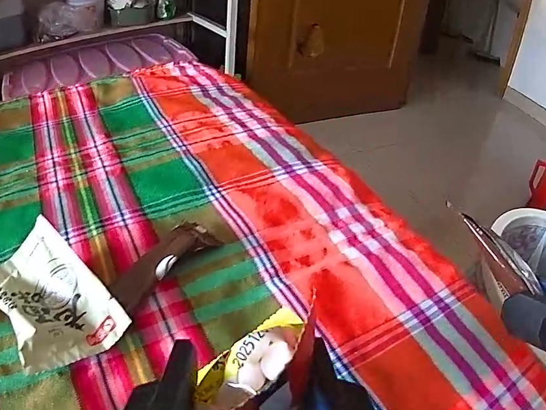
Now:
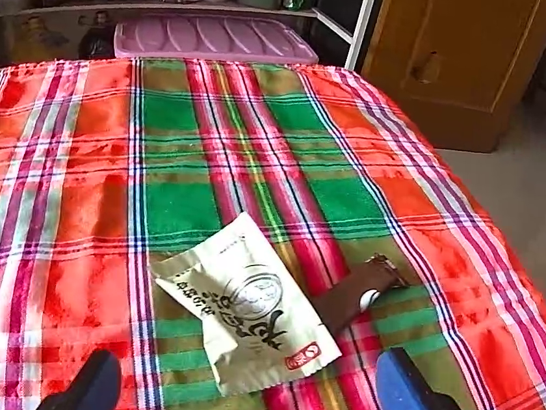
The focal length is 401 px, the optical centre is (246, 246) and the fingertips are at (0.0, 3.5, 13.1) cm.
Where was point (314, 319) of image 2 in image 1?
[105, 295]
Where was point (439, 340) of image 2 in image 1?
[261, 291]
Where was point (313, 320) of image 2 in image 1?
[104, 296]
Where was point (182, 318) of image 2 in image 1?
[4, 319]
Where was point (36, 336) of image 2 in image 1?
out of view
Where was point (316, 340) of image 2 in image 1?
[110, 313]
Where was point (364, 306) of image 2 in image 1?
[162, 273]
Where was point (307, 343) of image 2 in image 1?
[103, 319]
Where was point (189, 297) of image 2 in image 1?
[1, 298]
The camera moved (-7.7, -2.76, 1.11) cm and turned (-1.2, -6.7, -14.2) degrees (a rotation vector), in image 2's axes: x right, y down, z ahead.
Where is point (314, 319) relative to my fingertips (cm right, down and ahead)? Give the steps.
Match in image 1: (105, 295)
Lens distortion: small
Corrected for the turn = (105, 295) rotated by (1.2, 6.7, 14.2) degrees = (149, 256)
Disparity in x = 149 - 314 = -165 px
Pixels from centre = 149 - 246 = -97 px
Depth = (focal length · move right - pixels from centre · move ahead) / disparity = (401 · (-7.7) - (-97) · 1.11) / (-165) = (-3087.7 - (-107.67)) / (-165) = -2980.03 / (-165) = 18.1 cm
Right of the camera = (x - centre x) · depth / focal length = (314 - 246) · 18.1 / 401 = 3.1 cm
Down from the camera = (y - centre y) · depth / focal length = (319 - 246) · 18.1 / 401 = 3.3 cm
Offset = (right, down, depth) - fingertips = (3.1, 3.3, 18.1) - (0.0, 3.5, 13.1) = (3.1, -0.2, 5.0) cm
Between the fingers? no
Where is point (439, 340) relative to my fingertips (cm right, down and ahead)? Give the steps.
Match in image 1: (261, 291)
Lens distortion: too large to triangulate
Estimated depth ≈ 19.2 cm
Right of the camera ≈ 10.3 cm
Down from the camera ≈ 5.0 cm
Offset = (right, down, depth) - fingertips = (10.3, 5.0, 19.2) - (0.0, 3.5, 13.1) = (10.3, 1.5, 6.1) cm
Between the fingers? no
